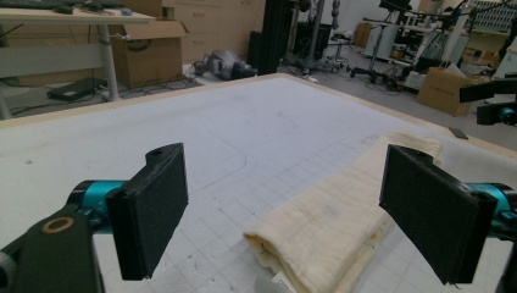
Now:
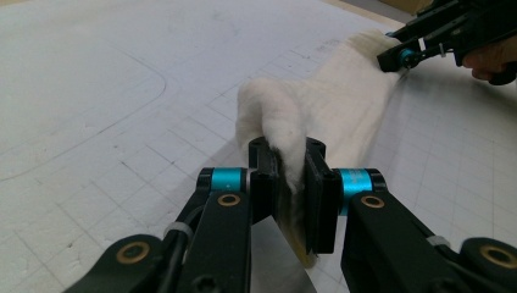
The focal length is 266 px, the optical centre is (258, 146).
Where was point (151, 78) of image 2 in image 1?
[236, 155]
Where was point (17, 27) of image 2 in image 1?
[151, 116]
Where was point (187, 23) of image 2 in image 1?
[259, 118]
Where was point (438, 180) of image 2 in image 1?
hidden
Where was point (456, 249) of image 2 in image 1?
out of view
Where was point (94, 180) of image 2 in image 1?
[202, 218]
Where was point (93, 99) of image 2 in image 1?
[198, 165]
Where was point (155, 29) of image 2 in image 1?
[237, 121]
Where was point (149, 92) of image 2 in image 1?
[235, 164]
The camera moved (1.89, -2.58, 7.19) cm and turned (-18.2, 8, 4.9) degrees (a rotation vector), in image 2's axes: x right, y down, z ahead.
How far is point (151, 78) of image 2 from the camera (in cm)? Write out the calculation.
In image 1: (236, 155)
Lens distortion: small
Corrected for the turn = (236, 155) rotated by (18.2, -8, -4.9) degrees = (193, 71)
Parallax in x = 193 - 151 = 42 px
Pixels from centre = 193 - 258 = -65 px
Depth = (focal length * move right - pixels from centre * move ahead) / parallax = (266 * 1.89 - (-65) * 7.19) / 42 = (502.74 - (-467.35)) / 42 = 970.09 / 42 = 23.1 cm
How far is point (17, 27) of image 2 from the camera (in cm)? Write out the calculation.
In image 1: (151, 116)
Lens distortion: small
Corrected for the turn = (151, 116) rotated by (18.2, -8, -4.9) degrees = (86, 31)
Parallax in x = 86 - 17 = 69 px
Pixels from centre = 86 - 258 = -172 px
Depth = (focal length * move right - pixels from centre * move ahead) / parallax = (266 * 1.89 - (-172) * 7.19) / 69 = (502.74 - (-1236.68)) / 69 = 1739.42 / 69 = 25.2 cm
